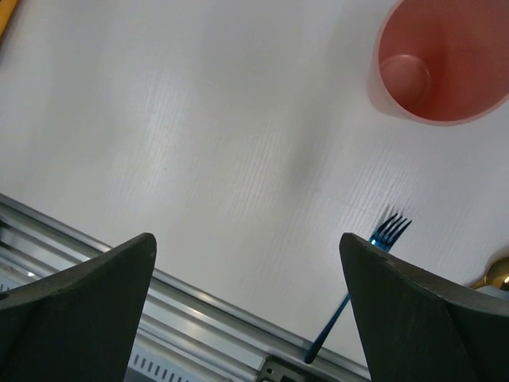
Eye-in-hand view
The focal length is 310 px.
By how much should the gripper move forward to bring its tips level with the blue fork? Something like 0.098 meters.
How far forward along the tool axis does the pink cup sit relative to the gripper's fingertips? 0.181 meters more.
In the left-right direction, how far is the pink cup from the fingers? I'd say 0.164 meters to the right.
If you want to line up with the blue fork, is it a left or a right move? Should be right.
